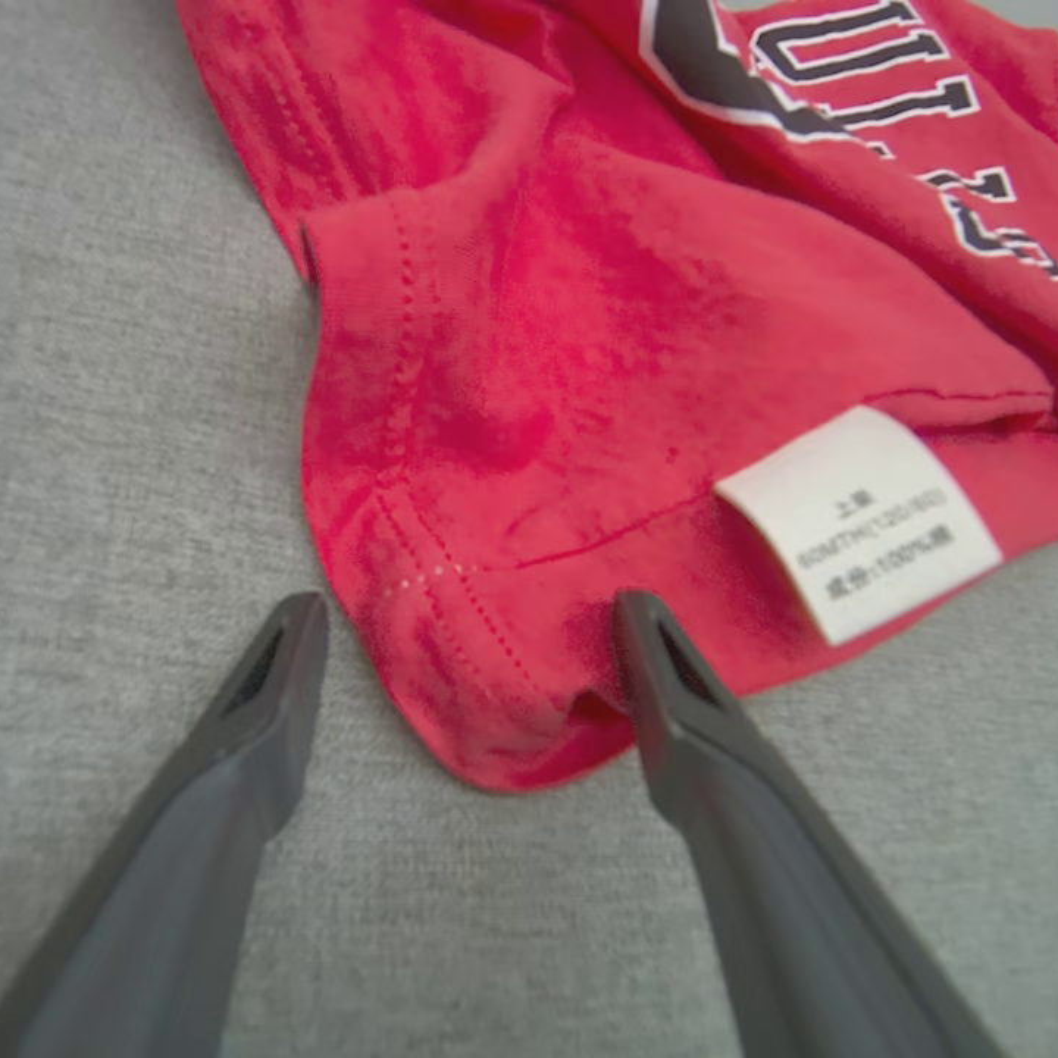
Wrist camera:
The white care label is roughly 1 inch across.
Of the garment and the white care label, the more remote from the camera is the garment.
